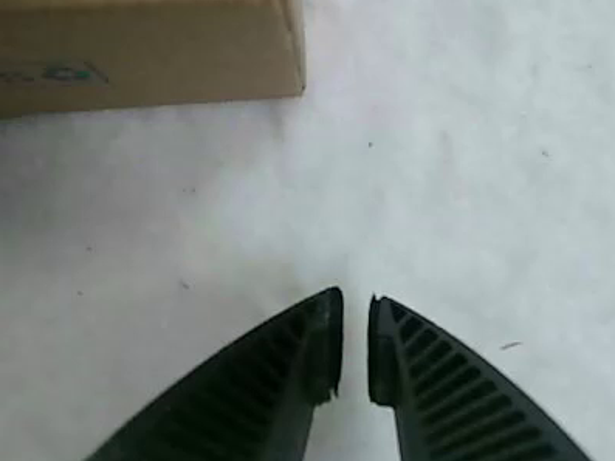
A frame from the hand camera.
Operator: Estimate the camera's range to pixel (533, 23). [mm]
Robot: 197 millimetres
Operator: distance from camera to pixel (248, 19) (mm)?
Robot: 136 millimetres
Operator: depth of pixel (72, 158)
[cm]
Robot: 19.9 centimetres
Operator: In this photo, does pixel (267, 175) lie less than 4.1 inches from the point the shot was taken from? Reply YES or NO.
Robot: NO
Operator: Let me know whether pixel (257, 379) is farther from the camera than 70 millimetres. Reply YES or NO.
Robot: YES
